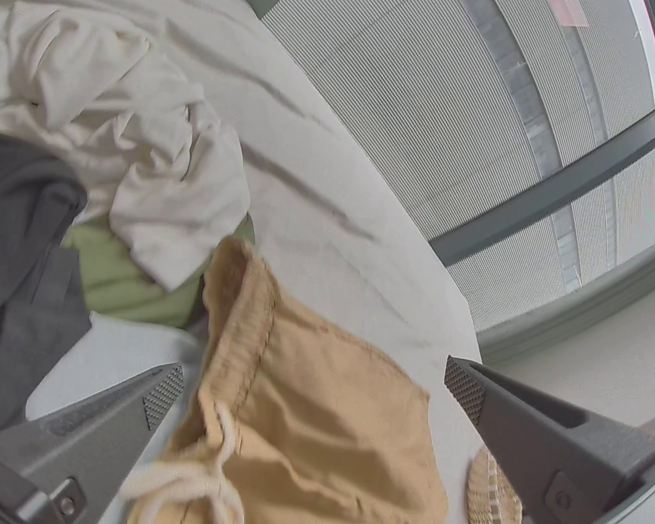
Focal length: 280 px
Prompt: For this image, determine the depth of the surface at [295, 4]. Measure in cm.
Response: That's 73.3 centimetres.

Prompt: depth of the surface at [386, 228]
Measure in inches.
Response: I'd estimate 27.2 inches.

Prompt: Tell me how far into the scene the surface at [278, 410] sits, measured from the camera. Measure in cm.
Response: I'd estimate 17.1 centimetres.

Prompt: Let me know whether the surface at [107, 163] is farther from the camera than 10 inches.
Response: no

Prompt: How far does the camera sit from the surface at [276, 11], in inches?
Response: About 29.7 inches.

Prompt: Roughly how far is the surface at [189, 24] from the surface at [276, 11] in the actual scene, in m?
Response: Best guess: 0.653 metres.

